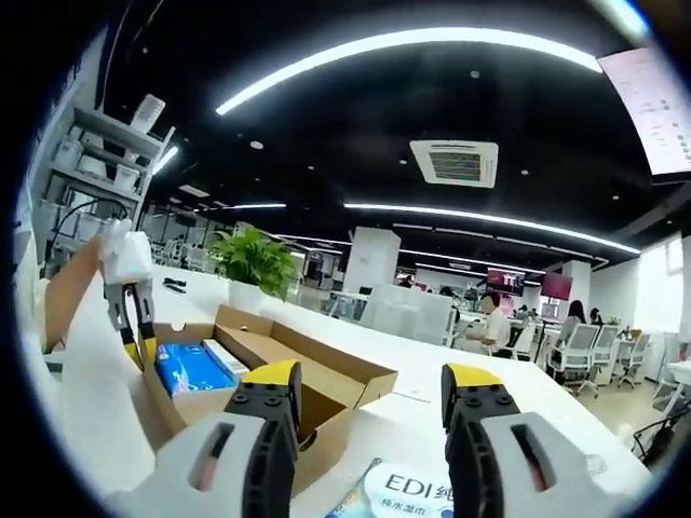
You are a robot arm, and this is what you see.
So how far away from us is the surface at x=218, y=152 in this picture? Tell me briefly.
Roughly 2.97 meters from the viewpoint.
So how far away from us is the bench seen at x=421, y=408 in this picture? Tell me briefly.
Roughly 0.38 meters from the viewpoint.
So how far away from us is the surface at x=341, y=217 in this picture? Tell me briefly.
Roughly 4.92 meters from the viewpoint.
